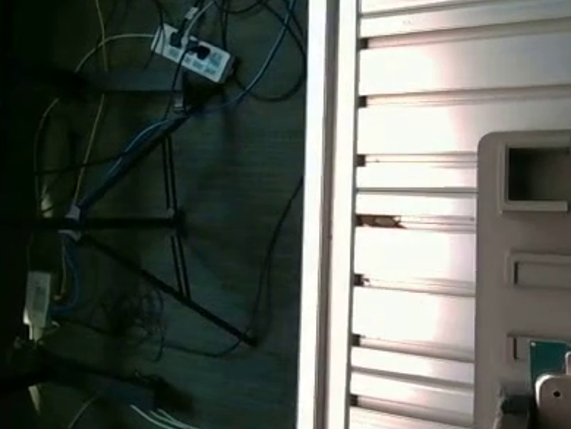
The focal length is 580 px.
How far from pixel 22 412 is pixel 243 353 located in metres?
0.608

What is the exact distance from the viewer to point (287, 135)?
1.221 metres

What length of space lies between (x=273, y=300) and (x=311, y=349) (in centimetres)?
87.4

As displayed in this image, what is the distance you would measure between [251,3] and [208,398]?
0.852 metres

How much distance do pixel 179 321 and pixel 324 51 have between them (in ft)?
3.238

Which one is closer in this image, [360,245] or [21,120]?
[360,245]

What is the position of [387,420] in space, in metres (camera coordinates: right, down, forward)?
(0.060, 0.124, 0.359)

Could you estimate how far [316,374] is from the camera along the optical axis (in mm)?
361

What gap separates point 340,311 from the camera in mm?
361

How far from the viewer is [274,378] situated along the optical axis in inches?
48.66

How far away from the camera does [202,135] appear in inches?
48.50

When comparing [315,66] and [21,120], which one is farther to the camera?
[21,120]

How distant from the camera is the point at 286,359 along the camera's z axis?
1.229 meters

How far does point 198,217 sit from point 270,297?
22.8 cm

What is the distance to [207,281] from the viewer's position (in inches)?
48.69

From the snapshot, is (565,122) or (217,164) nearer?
(565,122)

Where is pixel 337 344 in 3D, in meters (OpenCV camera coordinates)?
(0.031, 0.079, 0.362)

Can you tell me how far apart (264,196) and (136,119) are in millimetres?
348

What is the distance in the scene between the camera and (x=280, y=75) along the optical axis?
122.3 cm

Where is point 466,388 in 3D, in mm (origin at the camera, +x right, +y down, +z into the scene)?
(104, 101, 350)

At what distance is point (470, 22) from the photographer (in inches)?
13.82
